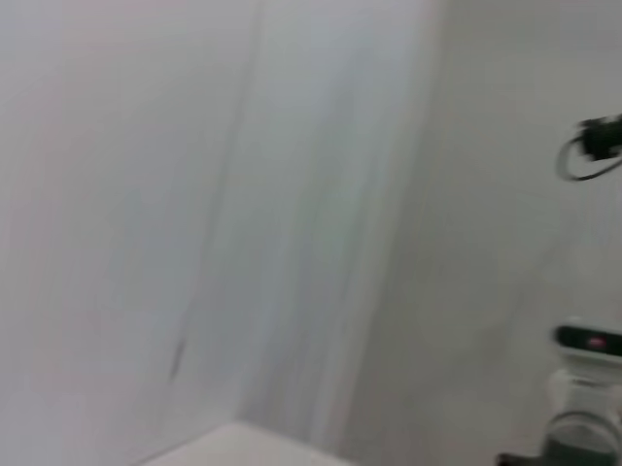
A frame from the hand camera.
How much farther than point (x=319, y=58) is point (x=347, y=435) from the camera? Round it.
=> Around 0.8 meters.
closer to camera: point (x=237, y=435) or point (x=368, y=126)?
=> Point (x=237, y=435).
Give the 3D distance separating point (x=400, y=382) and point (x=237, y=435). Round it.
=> Around 0.9 meters.
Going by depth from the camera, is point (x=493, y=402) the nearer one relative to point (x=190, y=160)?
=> No.
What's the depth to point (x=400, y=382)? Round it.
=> Around 1.6 meters.
